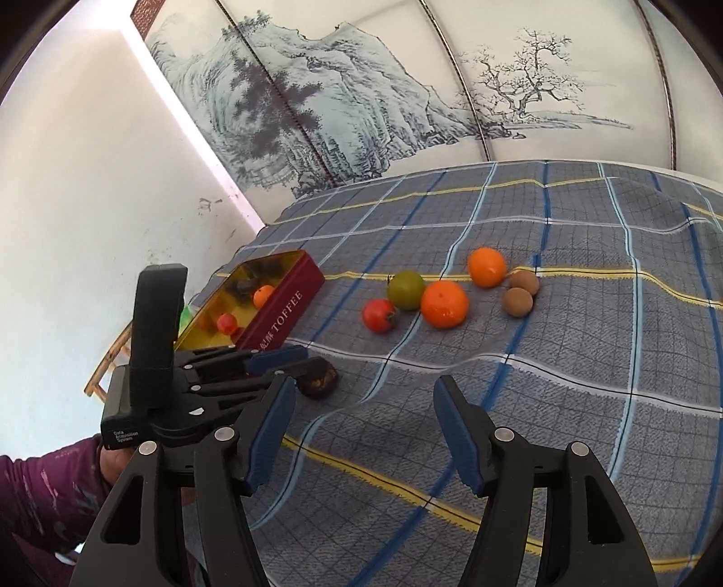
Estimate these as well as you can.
Q: Is the red tomato at (x=380, y=312)'s width under 6 cm?
A: Yes
Q: Is the orange at (x=445, y=302)'s width under 9 cm?
A: Yes
Q: From where the camera stands, is the green tomato at (x=405, y=288) or the orange at (x=445, y=302) closer?
A: The green tomato at (x=405, y=288) and the orange at (x=445, y=302) differ in depth, and the closer of them is the orange.
